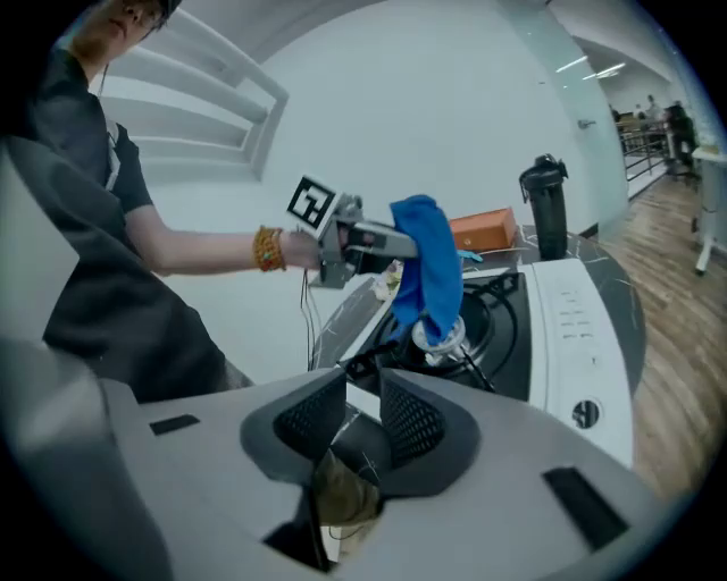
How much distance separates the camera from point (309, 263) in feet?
0.812

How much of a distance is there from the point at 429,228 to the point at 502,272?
0.137 meters

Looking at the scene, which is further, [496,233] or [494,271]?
[496,233]

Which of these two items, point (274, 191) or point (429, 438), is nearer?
point (429, 438)

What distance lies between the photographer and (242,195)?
2.903 feet

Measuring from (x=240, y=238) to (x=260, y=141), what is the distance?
1190 millimetres

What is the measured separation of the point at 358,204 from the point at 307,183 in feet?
0.259

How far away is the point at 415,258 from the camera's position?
0.218 m

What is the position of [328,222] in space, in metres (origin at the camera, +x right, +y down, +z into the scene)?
(-0.041, -0.073, 0.189)

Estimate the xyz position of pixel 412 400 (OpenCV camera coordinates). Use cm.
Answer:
(2.4, 5.7, 7.4)

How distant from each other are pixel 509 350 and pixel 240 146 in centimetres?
165.8

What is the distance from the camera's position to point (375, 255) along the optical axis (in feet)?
0.806

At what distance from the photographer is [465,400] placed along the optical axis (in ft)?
0.201

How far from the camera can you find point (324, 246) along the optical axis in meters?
0.203

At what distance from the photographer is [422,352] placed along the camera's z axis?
19.8 centimetres

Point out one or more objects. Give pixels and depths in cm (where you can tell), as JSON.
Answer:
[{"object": "cloth", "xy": [426, 272], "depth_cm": 21.0}, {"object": "black bottle", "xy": [549, 211]}]

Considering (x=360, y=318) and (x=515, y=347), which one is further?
(x=360, y=318)

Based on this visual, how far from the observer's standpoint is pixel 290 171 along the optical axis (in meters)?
0.918
